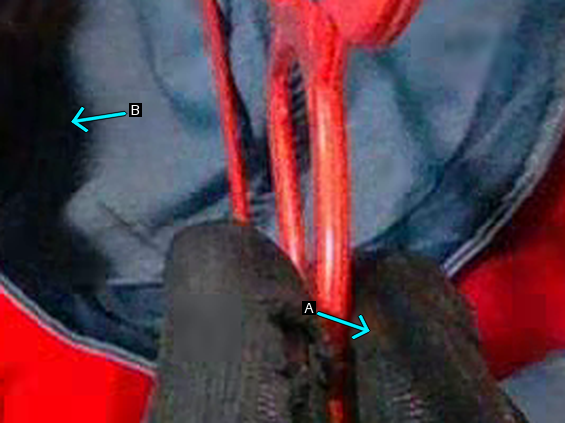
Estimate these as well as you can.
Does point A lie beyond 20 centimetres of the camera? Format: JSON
{"value": false}
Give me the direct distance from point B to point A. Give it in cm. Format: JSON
{"value_cm": 18.9}
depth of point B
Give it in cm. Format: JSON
{"value_cm": 25.0}
